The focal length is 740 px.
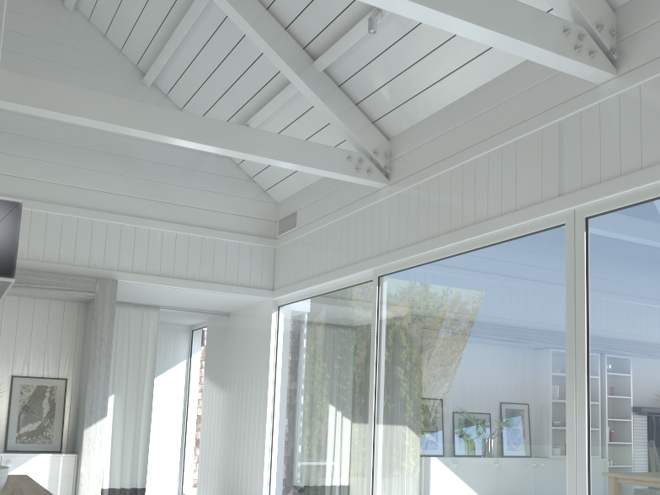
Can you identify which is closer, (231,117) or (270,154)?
(270,154)

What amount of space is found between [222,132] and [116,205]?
231 centimetres

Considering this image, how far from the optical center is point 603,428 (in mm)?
3822

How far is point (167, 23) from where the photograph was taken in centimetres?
683

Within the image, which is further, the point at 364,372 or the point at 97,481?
the point at 97,481

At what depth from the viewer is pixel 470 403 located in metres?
4.82

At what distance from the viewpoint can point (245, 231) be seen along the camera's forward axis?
7.94m

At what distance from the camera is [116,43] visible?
7.61m

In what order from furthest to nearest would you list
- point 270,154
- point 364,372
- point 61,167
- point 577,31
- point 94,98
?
point 61,167 > point 364,372 > point 270,154 > point 94,98 > point 577,31

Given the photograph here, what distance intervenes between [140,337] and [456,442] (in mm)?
4741

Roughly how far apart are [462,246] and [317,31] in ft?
6.56

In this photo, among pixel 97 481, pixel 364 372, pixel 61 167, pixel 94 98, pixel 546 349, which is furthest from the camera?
pixel 61 167

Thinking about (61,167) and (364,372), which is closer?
(364,372)

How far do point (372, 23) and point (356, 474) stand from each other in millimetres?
3507

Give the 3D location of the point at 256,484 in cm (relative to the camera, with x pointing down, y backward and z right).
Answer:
(250, -768, -78)

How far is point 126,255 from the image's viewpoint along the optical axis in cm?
731

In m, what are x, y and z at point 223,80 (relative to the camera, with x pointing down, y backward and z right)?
(-1.52, -6.99, -0.97)

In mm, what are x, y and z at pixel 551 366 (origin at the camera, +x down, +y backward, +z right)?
(688, -4221, 1283)

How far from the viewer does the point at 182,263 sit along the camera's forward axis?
24.8 feet

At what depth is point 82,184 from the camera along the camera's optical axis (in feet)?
23.8

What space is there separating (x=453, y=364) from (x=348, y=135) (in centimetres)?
210

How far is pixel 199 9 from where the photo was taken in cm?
628

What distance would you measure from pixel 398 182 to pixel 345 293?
1.23 metres
